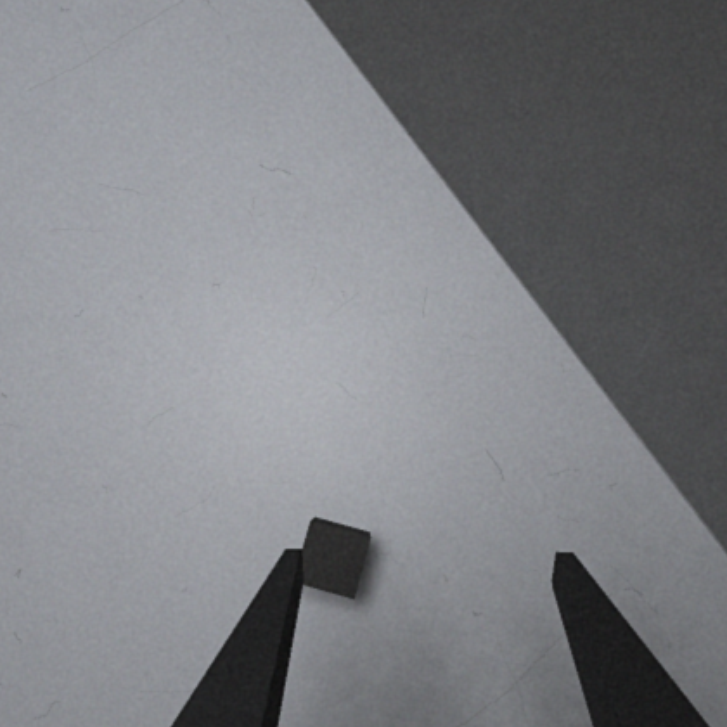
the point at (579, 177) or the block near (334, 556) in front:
The block near (334, 556).
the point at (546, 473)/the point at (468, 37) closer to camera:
The point at (546, 473).
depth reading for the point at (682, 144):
50 in.
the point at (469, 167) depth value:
50 in.
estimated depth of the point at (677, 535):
12 in.
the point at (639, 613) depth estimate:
12 in.
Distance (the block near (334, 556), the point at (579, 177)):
47 in.
